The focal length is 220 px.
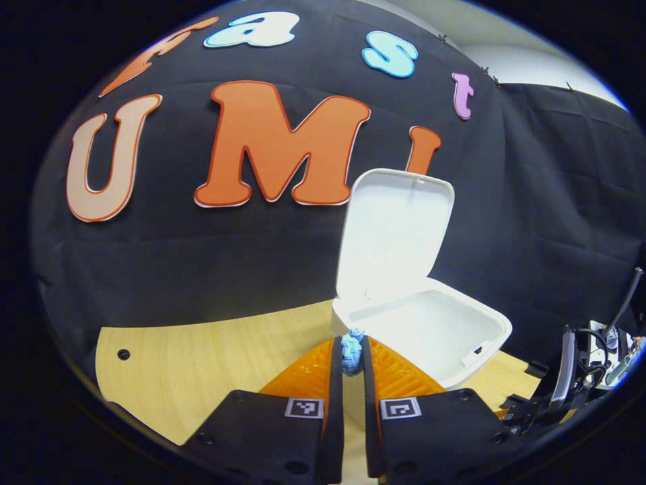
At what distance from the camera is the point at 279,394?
0.229ft

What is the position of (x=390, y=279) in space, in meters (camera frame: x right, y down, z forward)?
(0.101, 0.064, 0.308)

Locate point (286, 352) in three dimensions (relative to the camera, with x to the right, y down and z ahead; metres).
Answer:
(-0.096, 0.301, 0.458)

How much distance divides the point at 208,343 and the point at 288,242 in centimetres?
36.8

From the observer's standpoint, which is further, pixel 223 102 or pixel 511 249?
pixel 511 249

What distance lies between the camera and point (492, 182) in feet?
2.169

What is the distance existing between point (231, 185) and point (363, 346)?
14.93 inches

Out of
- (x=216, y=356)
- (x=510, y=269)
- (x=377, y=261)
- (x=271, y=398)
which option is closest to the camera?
(x=271, y=398)

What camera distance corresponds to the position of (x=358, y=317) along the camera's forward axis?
27.9cm

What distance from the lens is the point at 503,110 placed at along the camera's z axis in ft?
1.876

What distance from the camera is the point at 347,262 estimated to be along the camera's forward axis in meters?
0.260

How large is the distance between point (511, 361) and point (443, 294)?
1.368 ft

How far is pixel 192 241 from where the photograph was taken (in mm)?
384

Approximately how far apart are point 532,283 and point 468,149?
68.3 centimetres

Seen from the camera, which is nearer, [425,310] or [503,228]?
[425,310]

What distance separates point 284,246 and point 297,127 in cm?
30.0

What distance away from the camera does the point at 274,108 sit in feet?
1.125

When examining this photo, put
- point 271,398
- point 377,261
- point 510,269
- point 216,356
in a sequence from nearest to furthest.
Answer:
point 271,398 < point 377,261 < point 216,356 < point 510,269

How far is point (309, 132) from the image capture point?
400 mm

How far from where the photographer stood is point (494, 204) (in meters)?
0.673

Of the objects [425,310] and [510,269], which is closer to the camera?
[425,310]

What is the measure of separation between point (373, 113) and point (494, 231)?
0.704 metres

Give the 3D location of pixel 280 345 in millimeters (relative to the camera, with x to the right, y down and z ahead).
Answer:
(-113, 289, 478)
